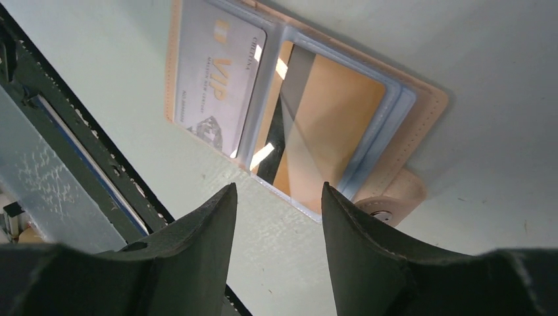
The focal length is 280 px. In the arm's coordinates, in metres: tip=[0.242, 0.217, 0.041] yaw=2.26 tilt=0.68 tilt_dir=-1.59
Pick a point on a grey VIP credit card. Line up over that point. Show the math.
Grey VIP credit card: at (222, 41)
Spot straight below the gripper: (298, 171)
Offset right in the picture ≈ -0.050 m
Offset up in the picture ≈ 0.068 m
Picture right, in the arm's axes = (cos(yaw), sin(yaw)) = (cos(2.26), sin(2.26)) = (-0.636, 0.772)
Picture up, in the arm's axes = (-sin(yaw), cos(yaw)) = (-0.772, -0.636)
Move = offset right × picture right + offset up × picture up = -0.050 × (-0.636, 0.772) + 0.068 × (-0.772, -0.636) = (-0.021, -0.082) m
Goal = tip + move = (0.242, 0.217) + (-0.021, -0.082) = (0.221, 0.135) m
Length of the move = √((-0.021)² + (-0.082)²) = 0.085 m
Lined up to begin with (within 0.02 m)? 0.085 ≥ 0.02, so no
